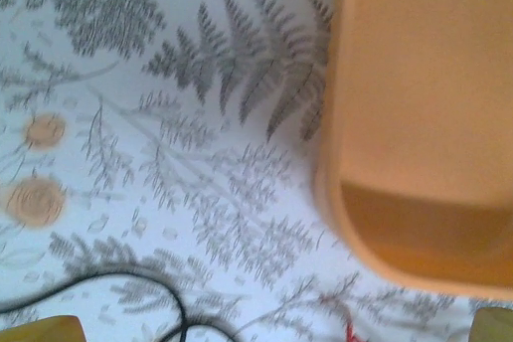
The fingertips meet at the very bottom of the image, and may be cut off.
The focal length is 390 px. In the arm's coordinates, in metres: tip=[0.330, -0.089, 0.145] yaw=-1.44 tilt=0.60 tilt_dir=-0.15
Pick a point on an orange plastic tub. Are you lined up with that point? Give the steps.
Orange plastic tub: pixel (449, 175)
Going straight down, the gripper lands at: (233, 277)
Error right in the image ≈ 0.135 m
Error up in the image ≈ 0.060 m
Image right, in the arm's axes = (cos(yaw), sin(yaw)) = (cos(-1.44), sin(-1.44)) = (0.130, -0.991)
Image up, in the arm's axes = (-sin(yaw), cos(yaw)) = (0.991, 0.130)
Move = error right × image right + error up × image up = 0.135 × (0.130, -0.991) + 0.060 × (0.991, 0.130) = (0.077, -0.126) m
Goal = tip + move = (0.330, -0.089) + (0.077, -0.126) = (0.407, -0.215) m
Distance to move = √(0.077² + (-0.126)²) = 0.148 m
Lined up (within 0.02 m)? 0.148 ≥ 0.02, so no
